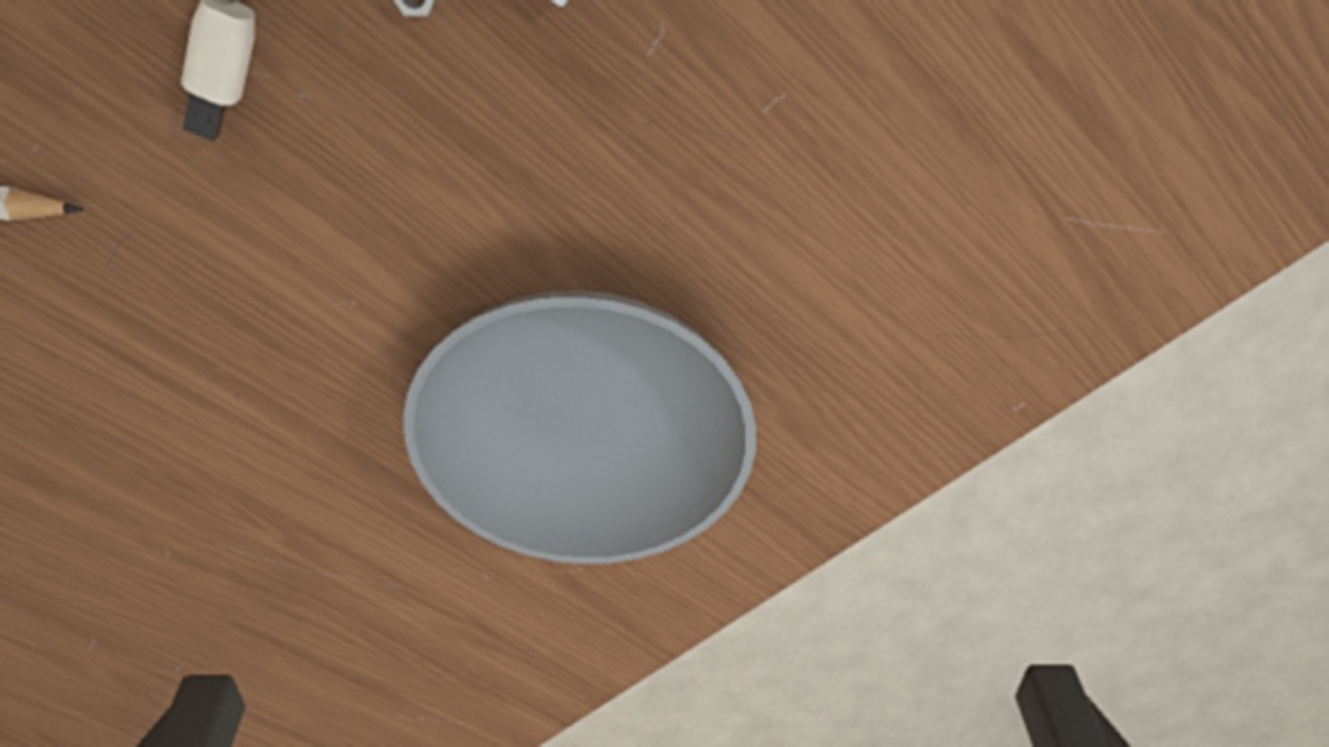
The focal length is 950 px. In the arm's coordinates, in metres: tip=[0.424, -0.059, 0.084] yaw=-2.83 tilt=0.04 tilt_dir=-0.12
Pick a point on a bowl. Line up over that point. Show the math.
Bowl: pixel (580, 428)
Where the gripper would land: (653, 160)
Gap right in the picture ≈ -0.023 m
Gap up in the picture ≈ -0.094 m
Picture right, in the arm's axes = (cos(yaw), sin(yaw)) = (cos(-2.83), sin(-2.83)) = (-0.952, -0.307)
Picture up, in the arm's axes = (-sin(yaw), cos(yaw)) = (0.307, -0.952)
Move = gap right · picture right + gap up · picture up = -0.023 · (-0.952, -0.307) + (-0.094) · (0.307, -0.952) = (-0.007, 0.097) m
Goal = tip + move = (0.424, -0.059) + (-0.007, 0.097) = (0.417, 0.038) m
Distance to move = √((-0.007)² + 0.097²) = 0.097 m
Lined up before the move (within 0.02 m)? 0.097 ≥ 0.02, so no
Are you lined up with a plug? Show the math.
Plug: pixel (217, 63)
Where the gripper would land: (653, 160)
Gap right in the picture ≈ -0.108 m
Gap up in the picture ≈ 0.029 m
Picture right, in the arm's axes = (cos(yaw), sin(yaw)) = (cos(-2.83), sin(-2.83)) = (-0.952, -0.307)
Picture up, in the arm's axes = (-sin(yaw), cos(yaw)) = (0.307, -0.952)
Move = gap right · picture right + gap up · picture up = -0.108 · (-0.952, -0.307) + 0.029 · (0.307, -0.952) = (0.112, 0.006) m
Goal = tip + move = (0.424, -0.059) + (0.112, 0.006) = (0.536, -0.053) m
Distance to move = √(0.112² + 0.006²) = 0.112 m
Lined up (within 0.02 m)? 0.112 ≥ 0.02, so no
